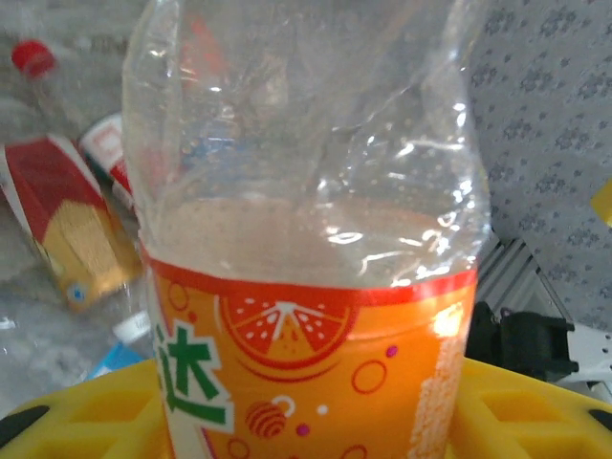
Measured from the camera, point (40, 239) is 29 centimeters away.
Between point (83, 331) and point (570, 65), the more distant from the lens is point (570, 65).
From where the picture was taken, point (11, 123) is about 35 centimeters away.
